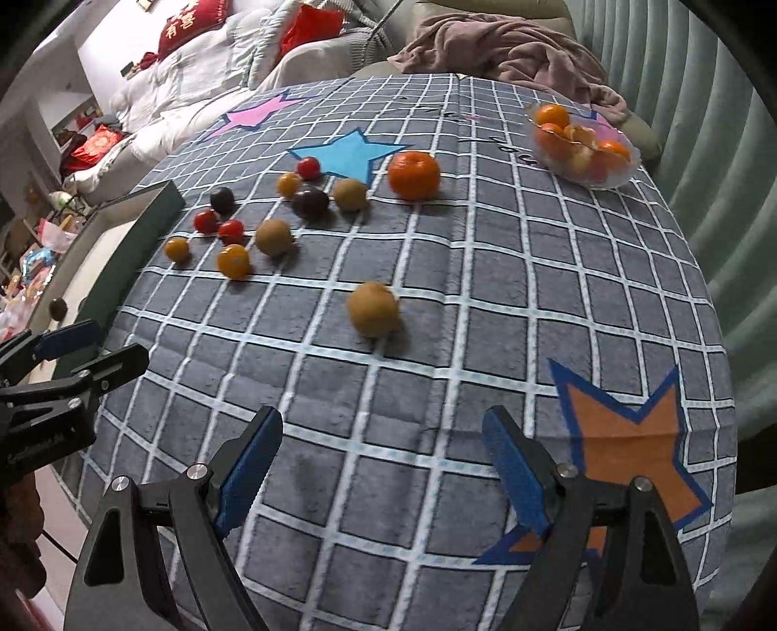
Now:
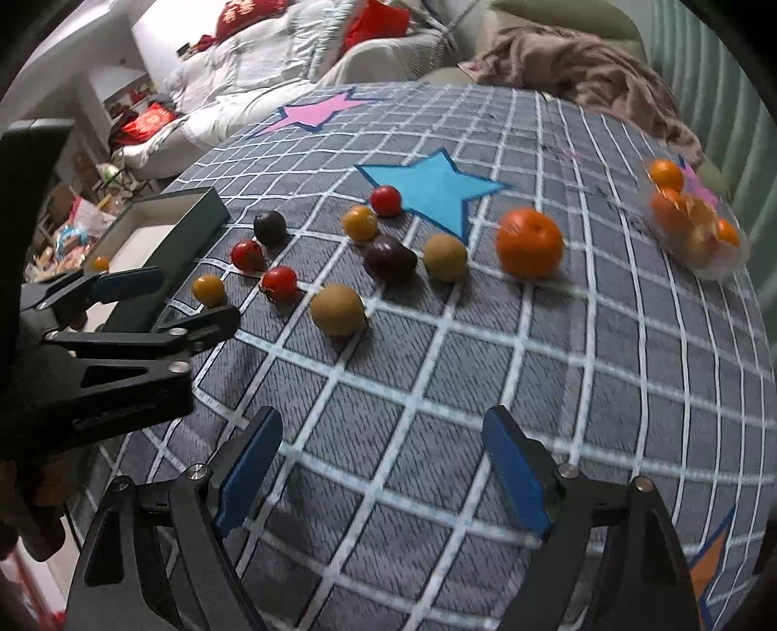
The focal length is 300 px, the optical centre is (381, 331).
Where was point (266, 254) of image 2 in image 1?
[220, 219]
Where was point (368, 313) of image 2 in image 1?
[296, 238]
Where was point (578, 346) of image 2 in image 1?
[459, 234]
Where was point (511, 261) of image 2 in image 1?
[398, 187]
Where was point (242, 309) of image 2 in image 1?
[203, 258]
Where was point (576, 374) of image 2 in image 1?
[458, 252]
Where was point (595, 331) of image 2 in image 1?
[474, 225]
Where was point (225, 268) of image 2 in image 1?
[188, 236]
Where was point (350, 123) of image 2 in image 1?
[284, 119]
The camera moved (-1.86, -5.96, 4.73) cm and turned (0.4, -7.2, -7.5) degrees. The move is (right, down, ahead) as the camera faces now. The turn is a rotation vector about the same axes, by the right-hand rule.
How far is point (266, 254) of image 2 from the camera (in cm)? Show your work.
Match in image 1: (220, 219)
Lens distortion: too large to triangulate
Depth by eye ≈ 19.7 cm
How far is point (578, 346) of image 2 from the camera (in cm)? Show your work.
Match in image 1: (459, 234)
Lens distortion: too large to triangulate
Depth by eye ≈ 12.7 cm
